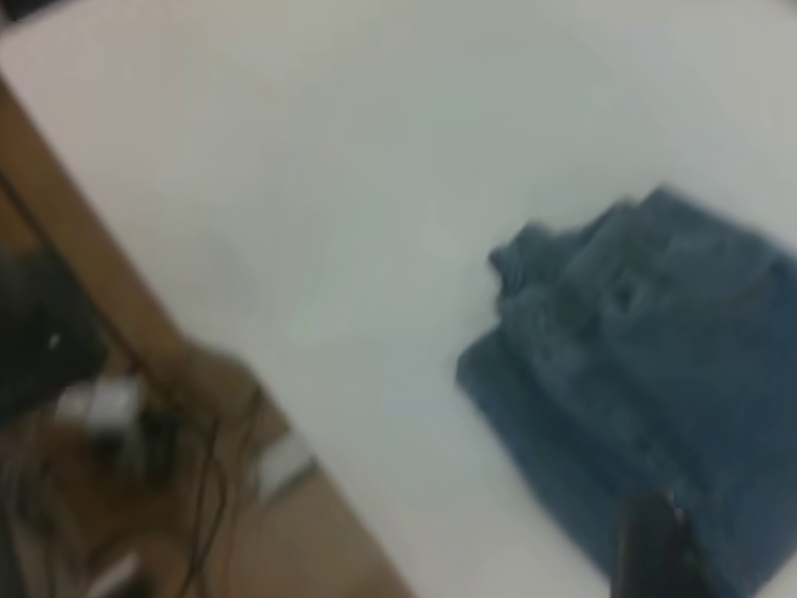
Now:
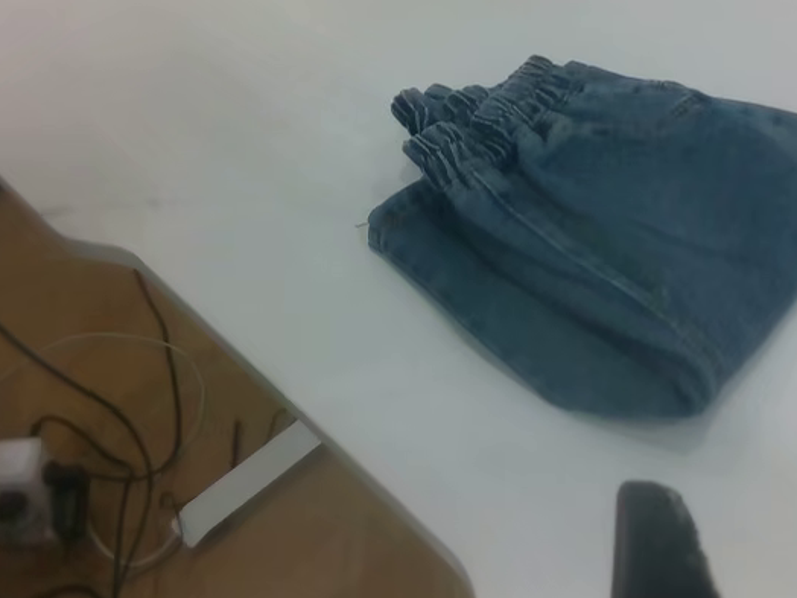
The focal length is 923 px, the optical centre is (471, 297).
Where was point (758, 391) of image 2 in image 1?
[786, 597]
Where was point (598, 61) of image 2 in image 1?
[686, 202]
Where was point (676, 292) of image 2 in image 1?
[725, 488]
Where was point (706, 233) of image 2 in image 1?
[762, 424]
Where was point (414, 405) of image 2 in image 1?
[481, 569]
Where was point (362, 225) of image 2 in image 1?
[450, 359]
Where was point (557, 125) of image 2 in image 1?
[638, 294]
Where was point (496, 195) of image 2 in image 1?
[573, 379]
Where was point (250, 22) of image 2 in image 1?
[363, 116]
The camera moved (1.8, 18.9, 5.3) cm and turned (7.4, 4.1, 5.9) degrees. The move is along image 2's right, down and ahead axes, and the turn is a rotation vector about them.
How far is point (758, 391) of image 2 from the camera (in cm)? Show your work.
Same point in image 1: (786, 597)
Lens distortion: small
Corrected for the turn = (786, 597) rotated by (-7.4, -4.1, -5.9) degrees = (763, 694)
Disparity in y = 694 − 391 = 303 px
Pixels from centre = 694 − 297 = 397 px
Depth = (focal length × move down − pixels from centre × move ahead) / disparity = (923 × 18.9 − 397 × 5.3) / 303 = (17444.7 − 2104.1) / 303 = 15340.6 / 303 = 50.6 cm
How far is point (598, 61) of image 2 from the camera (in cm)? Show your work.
Same point in image 1: (686, 202)
Lens distortion: small
Corrected for the turn = (686, 202) rotated by (-7.4, -4.1, -5.9) degrees = (612, 304)
Disparity in y = 304 − 61 = 243 px
Pixels from centre = 304 − 297 = 7 px
Depth = (focal length × move down − pixels from centre × move ahead) / disparity = (923 × 18.9 − 7 × 5.3) / 243 = (17444.7 − 37.1) / 243 = 17407.6 / 243 = 71.6 cm
